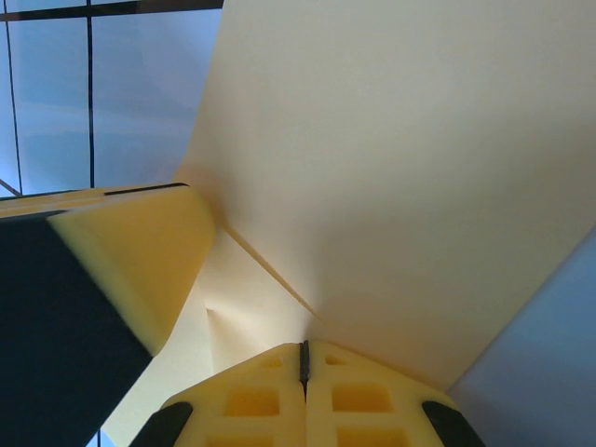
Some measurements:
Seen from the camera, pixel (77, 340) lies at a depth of 7.0 cm.
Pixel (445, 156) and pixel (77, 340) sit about 7.8 cm from each other.
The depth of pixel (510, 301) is 6.4 cm.
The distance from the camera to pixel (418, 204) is 7.2 cm.
